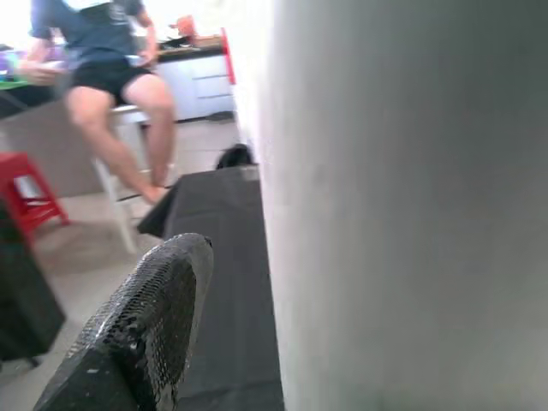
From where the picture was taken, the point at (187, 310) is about 0.08 m away.
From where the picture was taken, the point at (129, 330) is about 0.06 m away.
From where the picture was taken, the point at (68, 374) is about 0.06 m away.
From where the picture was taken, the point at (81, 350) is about 0.06 m away.
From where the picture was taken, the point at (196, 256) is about 0.08 m away.
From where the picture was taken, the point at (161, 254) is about 0.08 m away.
